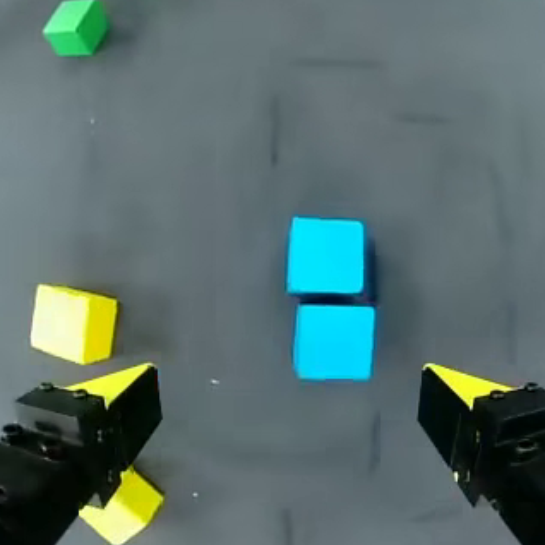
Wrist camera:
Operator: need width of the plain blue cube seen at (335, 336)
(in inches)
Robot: 1.2 inches
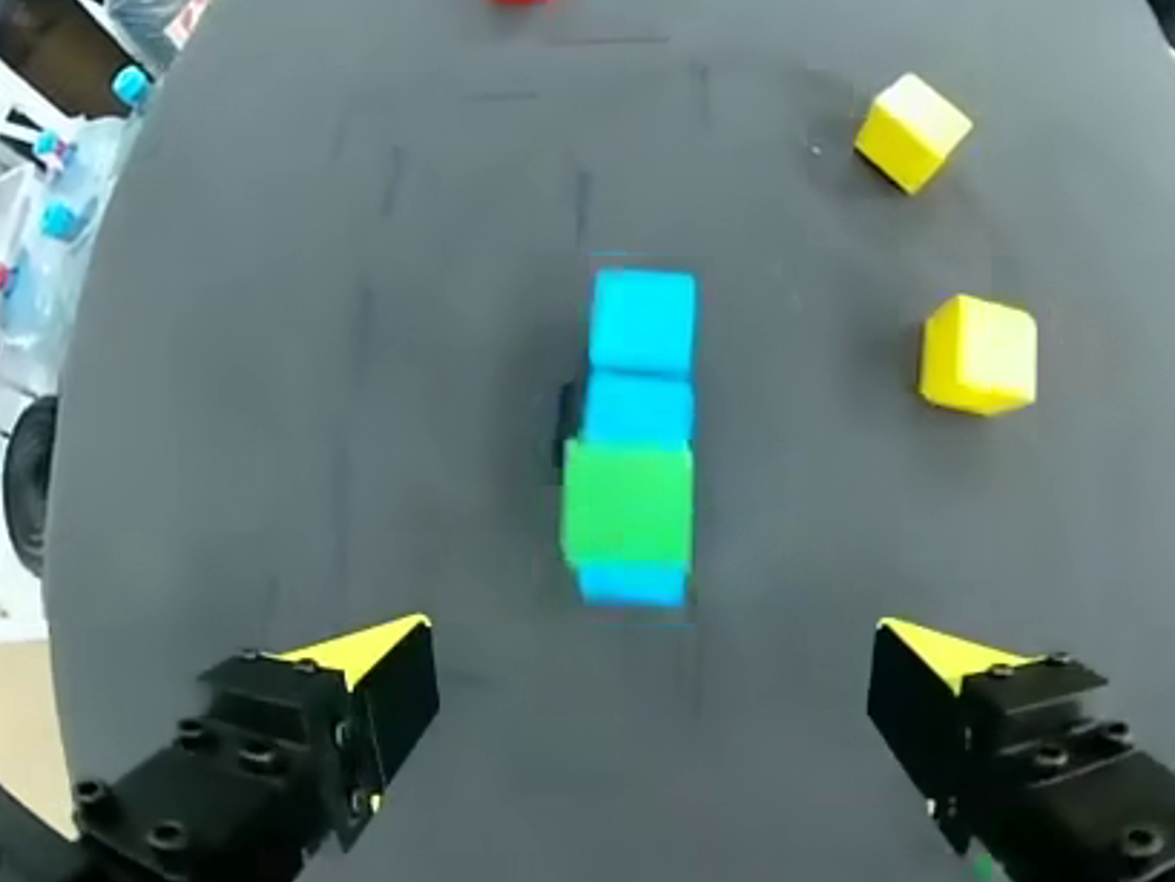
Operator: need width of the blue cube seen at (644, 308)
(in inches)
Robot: 1.2 inches
